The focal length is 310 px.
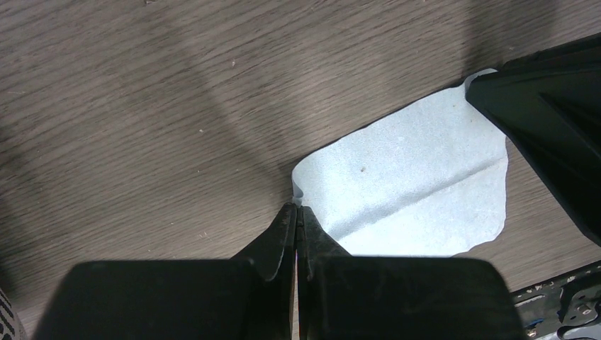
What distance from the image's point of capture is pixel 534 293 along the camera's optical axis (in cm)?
28.4

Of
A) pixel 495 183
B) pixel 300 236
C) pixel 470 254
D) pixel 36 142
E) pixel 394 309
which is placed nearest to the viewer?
pixel 394 309

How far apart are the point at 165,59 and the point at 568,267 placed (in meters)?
0.351

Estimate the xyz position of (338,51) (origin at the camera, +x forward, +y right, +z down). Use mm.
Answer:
(125, 16, -50)

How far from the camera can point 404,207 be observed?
0.182m

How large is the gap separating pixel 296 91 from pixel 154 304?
4.41 inches

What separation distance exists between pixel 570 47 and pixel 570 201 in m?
0.056

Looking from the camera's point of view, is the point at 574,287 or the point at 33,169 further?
the point at 574,287

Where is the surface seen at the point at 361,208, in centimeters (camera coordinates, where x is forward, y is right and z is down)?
(17.5, 3.5, 2.1)

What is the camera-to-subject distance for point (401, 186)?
0.172m

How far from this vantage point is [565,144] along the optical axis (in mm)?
110

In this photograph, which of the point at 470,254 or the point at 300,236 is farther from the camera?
the point at 470,254

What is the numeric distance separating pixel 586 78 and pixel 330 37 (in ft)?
0.278

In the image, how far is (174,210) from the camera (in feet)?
0.505

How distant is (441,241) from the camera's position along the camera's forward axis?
0.208 meters

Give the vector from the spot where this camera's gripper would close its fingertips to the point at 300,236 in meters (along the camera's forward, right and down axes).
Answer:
(-0.049, 0.003, 0.004)

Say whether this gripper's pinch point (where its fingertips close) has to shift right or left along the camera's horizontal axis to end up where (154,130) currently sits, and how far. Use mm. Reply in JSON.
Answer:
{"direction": "left", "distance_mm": 59}

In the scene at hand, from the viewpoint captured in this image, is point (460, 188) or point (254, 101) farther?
point (460, 188)

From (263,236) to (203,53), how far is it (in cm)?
7.2

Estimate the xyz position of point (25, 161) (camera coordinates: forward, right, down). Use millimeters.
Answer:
(126, -114, -5)

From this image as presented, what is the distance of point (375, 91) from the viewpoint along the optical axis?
0.454ft

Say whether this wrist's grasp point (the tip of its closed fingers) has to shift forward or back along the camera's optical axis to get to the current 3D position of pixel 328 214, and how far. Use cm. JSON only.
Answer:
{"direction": "forward", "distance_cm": 2.2}

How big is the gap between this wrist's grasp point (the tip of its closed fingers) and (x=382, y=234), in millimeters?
71

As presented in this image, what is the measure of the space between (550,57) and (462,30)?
3.4 centimetres

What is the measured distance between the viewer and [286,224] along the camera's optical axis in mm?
110

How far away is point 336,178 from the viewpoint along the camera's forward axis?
16.1cm

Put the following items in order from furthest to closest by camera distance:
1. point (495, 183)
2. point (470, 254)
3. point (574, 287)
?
point (574, 287) → point (470, 254) → point (495, 183)
